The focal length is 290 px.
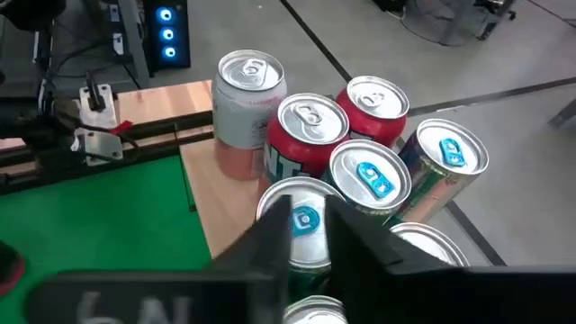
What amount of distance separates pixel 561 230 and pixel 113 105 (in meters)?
2.13

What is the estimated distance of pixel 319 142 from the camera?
20.2 cm

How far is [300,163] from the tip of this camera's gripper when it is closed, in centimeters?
10.2

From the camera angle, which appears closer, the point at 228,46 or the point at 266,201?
the point at 266,201

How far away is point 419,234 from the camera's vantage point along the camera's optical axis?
0.550 feet

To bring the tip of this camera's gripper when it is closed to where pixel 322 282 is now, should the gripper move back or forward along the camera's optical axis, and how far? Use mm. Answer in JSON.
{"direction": "forward", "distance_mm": 38}

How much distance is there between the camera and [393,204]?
0.17 m

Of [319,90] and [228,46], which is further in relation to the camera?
[228,46]

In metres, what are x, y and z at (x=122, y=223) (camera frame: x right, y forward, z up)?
(-0.233, 0.414, -0.092)

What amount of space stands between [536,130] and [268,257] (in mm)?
2735

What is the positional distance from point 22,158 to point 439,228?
160.8cm

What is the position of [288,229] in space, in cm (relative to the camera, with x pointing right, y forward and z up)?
(0.1, 8.7, -2.1)

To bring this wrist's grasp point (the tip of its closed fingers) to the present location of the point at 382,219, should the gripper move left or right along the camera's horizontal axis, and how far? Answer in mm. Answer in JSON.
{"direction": "right", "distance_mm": 45}

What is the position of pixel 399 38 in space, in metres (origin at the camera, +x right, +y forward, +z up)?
(1.039, 2.674, 1.108)

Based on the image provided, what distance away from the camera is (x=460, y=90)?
229.0cm

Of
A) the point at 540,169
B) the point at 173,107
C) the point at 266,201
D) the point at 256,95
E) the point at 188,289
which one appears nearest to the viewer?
the point at 188,289

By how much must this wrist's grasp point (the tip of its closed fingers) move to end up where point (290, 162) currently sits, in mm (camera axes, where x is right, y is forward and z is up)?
(-8, 104, 16)

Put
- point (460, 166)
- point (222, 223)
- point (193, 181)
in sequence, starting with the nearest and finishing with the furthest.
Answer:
point (460, 166) < point (222, 223) < point (193, 181)

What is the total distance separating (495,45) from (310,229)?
11.869ft

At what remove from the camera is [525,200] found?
1.67 meters

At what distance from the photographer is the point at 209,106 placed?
1.902 ft

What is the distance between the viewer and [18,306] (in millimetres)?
334

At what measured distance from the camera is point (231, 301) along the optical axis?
0.04 metres

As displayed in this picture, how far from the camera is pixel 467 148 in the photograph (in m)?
0.20

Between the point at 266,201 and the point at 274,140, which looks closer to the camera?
the point at 266,201

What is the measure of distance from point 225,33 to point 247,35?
16.9 centimetres

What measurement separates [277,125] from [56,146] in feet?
1.18
